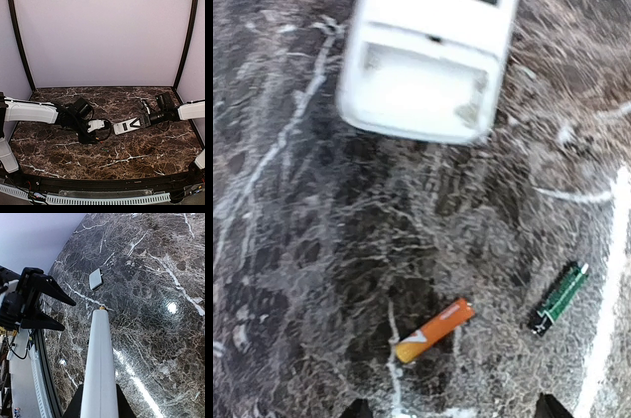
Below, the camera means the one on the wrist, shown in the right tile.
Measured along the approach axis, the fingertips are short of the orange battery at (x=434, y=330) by 6.4 centimeters.
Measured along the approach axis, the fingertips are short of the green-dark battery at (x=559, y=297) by 6.9 centimeters.
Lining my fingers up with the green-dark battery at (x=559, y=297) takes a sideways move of 5.2 centimeters to the right.
